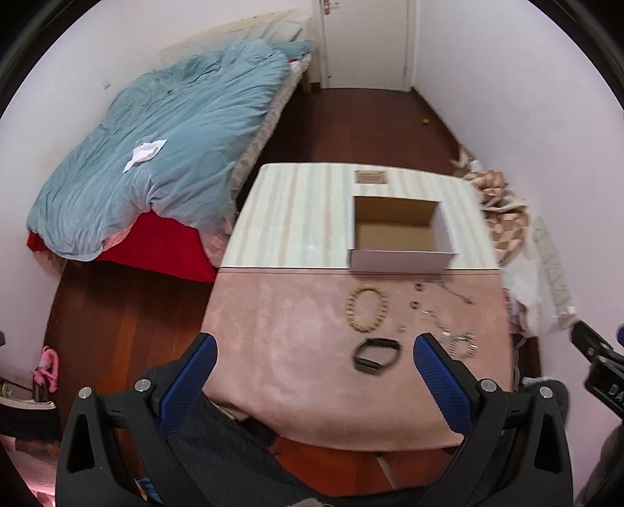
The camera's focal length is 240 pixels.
How far away from the viewer does point [208, 213] sit, in cm? No need to be exact.

49

What's the distance from my viewpoint to point [264, 360], in cm? No need to be exact.

35

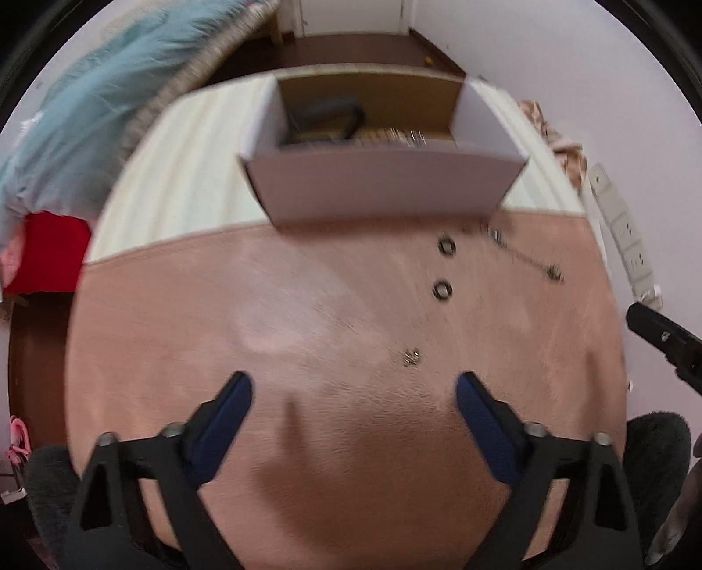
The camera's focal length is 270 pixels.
How far away from the viewer does point [422, 366] sit, in cm? No need to be exact.

16

What's the distance from my viewpoint to point [297, 275], in cm? No need to be exact.

18

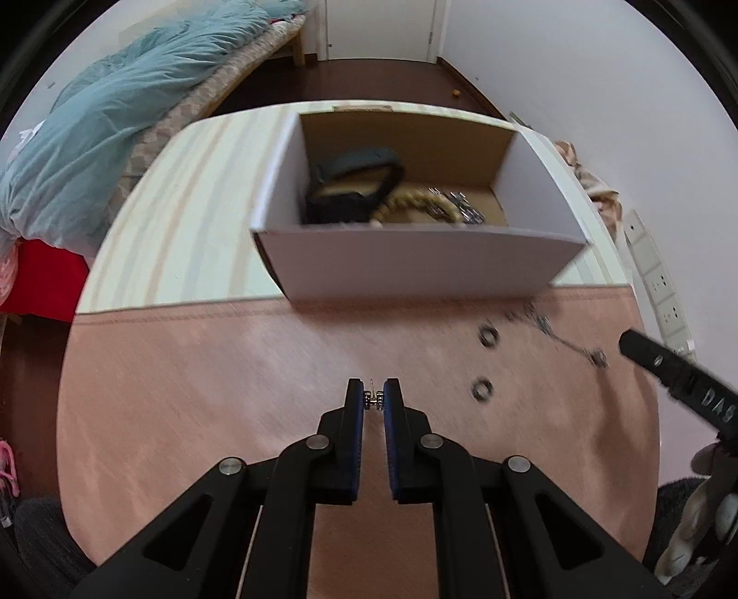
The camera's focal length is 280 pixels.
How far away from the viewer does point [498, 213] sit, in cm? No need to be exact.

22

What's the distance from my viewpoint to point [359, 357], in cm? No need to be exact.

17

